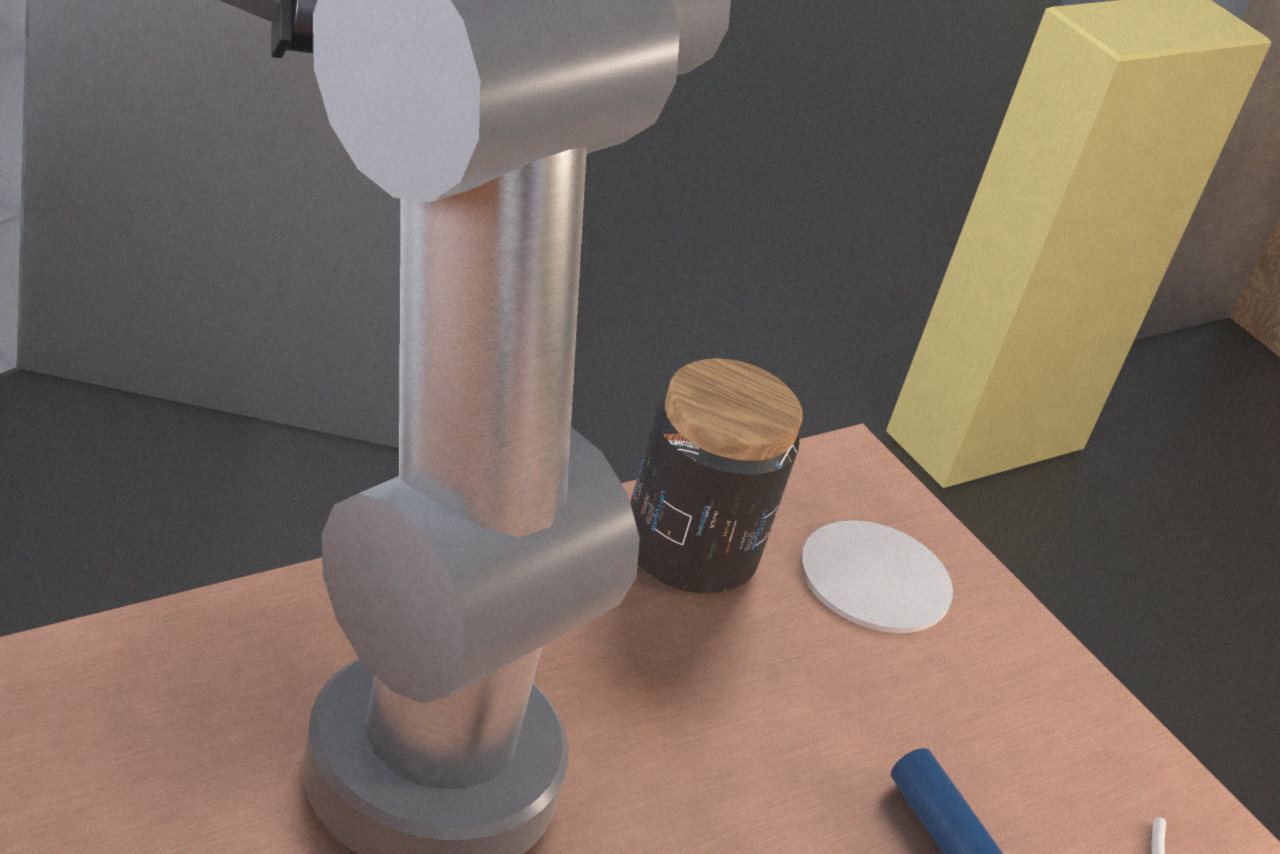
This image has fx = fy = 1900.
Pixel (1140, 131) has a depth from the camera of 80.5 inches.
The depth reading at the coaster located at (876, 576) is 43.8 inches.
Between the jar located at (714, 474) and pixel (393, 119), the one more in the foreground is pixel (393, 119).
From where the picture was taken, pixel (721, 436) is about 39.5 inches away.
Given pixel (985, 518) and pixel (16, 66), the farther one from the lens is pixel (985, 518).
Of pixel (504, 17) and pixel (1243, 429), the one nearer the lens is pixel (504, 17).
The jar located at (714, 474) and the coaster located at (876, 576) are 6.0 inches apart.
